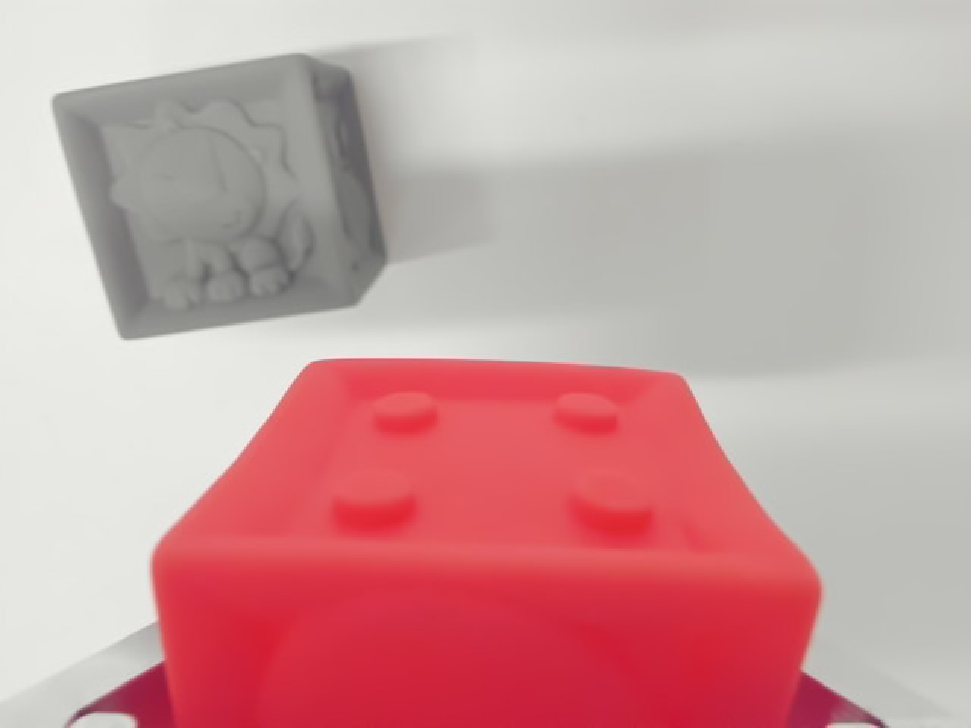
<question>Is the dark grey block's width under 0.028m? Return a boolean.</question>
<answer>false</answer>
<question>Depth estimate for the dark grey block, please. [m]</question>
<answer>approx. 0.166m</answer>
